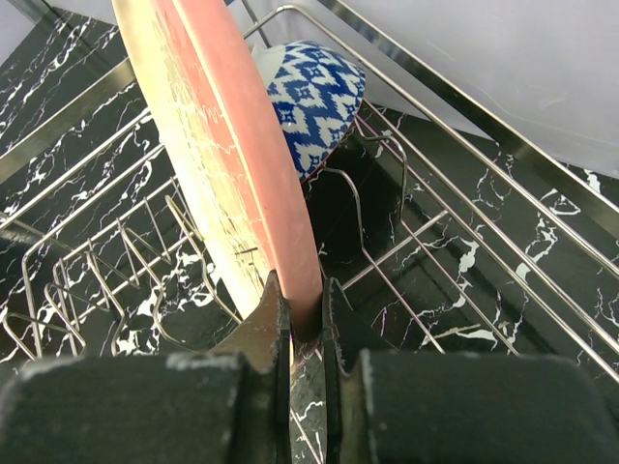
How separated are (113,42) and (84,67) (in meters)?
0.05

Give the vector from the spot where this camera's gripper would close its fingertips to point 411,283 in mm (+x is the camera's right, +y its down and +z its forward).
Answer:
(67, 12, 102)

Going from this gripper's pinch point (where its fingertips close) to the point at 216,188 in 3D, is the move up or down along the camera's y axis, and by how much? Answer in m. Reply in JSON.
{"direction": "up", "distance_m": 0.045}

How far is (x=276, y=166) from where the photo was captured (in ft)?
0.33

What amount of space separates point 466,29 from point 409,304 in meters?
0.16

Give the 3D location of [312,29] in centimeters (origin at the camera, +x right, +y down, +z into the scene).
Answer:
(0.0, -15.1, 27.4)

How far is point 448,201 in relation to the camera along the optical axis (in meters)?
0.26

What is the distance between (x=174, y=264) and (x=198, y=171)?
0.412 feet

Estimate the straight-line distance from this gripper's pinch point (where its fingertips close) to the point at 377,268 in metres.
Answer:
0.12

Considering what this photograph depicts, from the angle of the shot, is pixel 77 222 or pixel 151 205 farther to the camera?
pixel 77 222

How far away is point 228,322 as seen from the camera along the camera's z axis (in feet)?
0.93

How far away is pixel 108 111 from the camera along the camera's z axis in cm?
42.5

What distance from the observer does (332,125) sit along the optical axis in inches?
7.10

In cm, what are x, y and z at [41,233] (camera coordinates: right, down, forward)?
(-27.8, -0.3, 38.3)

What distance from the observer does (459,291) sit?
23.7cm

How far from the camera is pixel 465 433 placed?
29 mm

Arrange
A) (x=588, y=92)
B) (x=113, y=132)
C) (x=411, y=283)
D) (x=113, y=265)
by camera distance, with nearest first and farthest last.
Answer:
(x=588, y=92) < (x=411, y=283) < (x=113, y=265) < (x=113, y=132)

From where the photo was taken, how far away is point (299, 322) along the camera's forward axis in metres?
0.12

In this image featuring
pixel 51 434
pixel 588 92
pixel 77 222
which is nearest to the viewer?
pixel 51 434

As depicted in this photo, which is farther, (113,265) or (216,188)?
(113,265)

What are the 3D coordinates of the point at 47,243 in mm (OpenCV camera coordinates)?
(-268, 7, 378)

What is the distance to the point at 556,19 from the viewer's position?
0.17 meters

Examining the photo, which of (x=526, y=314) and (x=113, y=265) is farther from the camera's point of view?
(x=113, y=265)

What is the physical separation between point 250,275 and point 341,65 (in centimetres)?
12.3

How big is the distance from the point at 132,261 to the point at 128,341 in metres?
0.07

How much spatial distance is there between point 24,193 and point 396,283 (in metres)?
0.42

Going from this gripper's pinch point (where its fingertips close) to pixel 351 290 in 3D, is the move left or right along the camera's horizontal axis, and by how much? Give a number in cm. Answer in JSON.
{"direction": "right", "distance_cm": 2.8}
